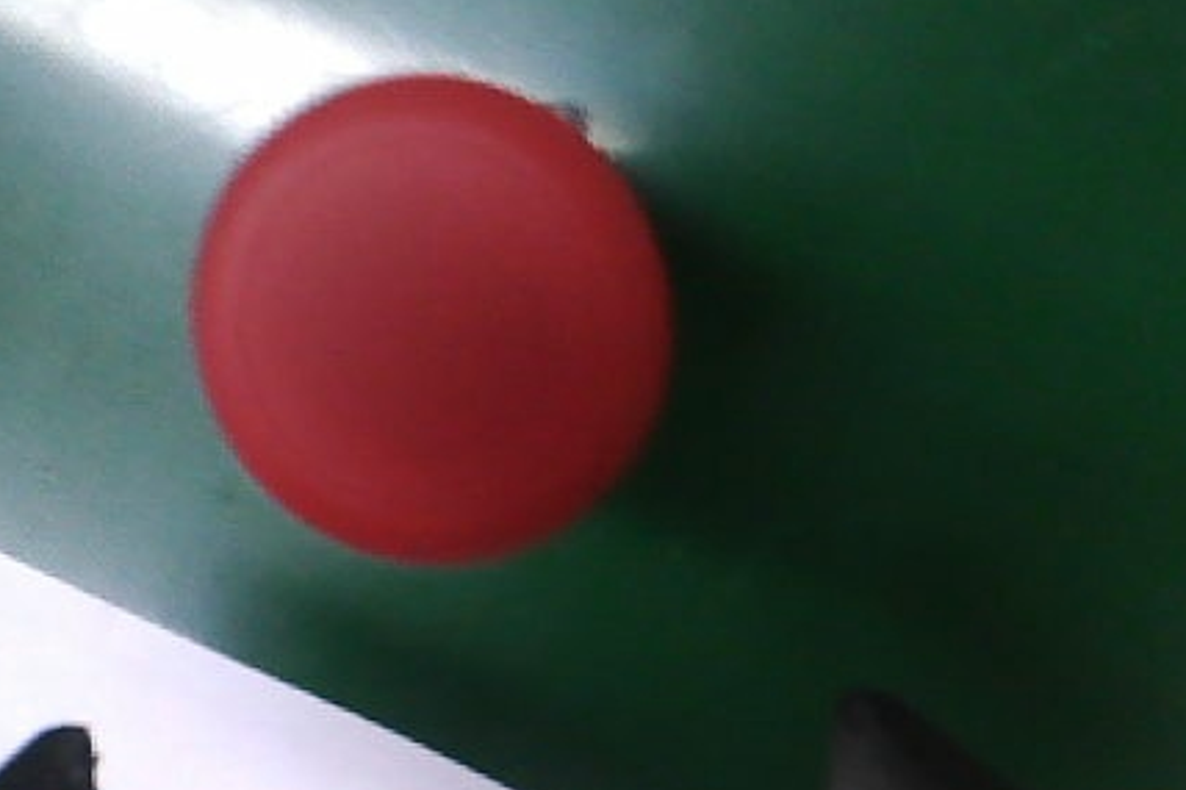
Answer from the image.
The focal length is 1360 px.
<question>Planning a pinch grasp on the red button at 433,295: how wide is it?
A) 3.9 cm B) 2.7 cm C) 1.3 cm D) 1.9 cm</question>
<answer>A) 3.9 cm</answer>
